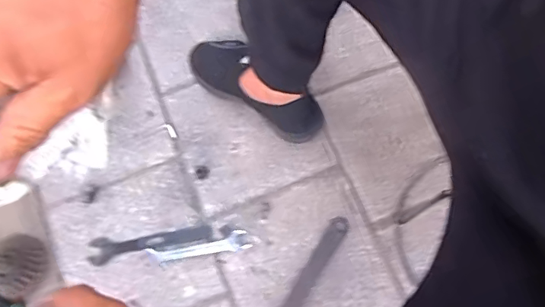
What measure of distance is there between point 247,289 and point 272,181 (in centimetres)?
18.2

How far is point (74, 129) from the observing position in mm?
312

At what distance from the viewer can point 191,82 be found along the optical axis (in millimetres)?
942

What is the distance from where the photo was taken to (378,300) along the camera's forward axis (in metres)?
0.792

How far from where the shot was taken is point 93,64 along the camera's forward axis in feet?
0.860

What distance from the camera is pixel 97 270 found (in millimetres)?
828

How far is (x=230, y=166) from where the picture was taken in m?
0.878

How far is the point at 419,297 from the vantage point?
0.425m

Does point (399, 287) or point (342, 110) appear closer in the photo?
point (399, 287)

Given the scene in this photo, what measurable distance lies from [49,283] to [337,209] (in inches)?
18.88

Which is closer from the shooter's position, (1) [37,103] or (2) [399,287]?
(1) [37,103]

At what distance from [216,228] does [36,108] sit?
59.1cm

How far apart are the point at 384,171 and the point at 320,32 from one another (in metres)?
0.278

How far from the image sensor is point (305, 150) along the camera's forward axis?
87.5 cm

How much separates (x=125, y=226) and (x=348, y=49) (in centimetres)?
50.3

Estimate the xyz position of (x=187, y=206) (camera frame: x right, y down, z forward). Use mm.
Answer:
(-143, 90, 858)

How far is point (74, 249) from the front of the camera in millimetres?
843

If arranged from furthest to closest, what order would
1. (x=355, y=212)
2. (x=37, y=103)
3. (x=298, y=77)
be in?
(x=355, y=212), (x=298, y=77), (x=37, y=103)

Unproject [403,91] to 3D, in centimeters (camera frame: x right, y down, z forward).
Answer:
(23.2, -11.0, 89.6)

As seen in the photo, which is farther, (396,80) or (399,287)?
(396,80)

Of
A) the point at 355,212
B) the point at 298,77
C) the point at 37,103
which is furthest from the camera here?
the point at 355,212

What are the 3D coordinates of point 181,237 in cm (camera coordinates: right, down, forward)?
(-15.0, 13.8, 84.0)

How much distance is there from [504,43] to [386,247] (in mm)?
498
